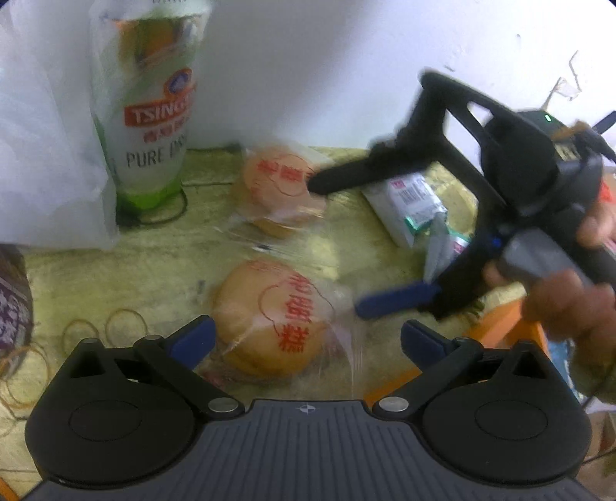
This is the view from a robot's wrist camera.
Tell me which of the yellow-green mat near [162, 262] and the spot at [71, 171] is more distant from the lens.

The yellow-green mat near [162, 262]

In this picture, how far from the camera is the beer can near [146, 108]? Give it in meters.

~0.108 m

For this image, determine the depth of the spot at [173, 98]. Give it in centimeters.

~11.5 cm

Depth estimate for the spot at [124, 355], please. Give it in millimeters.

~78 mm

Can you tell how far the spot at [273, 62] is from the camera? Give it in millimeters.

~178 mm

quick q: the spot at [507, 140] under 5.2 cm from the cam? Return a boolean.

False

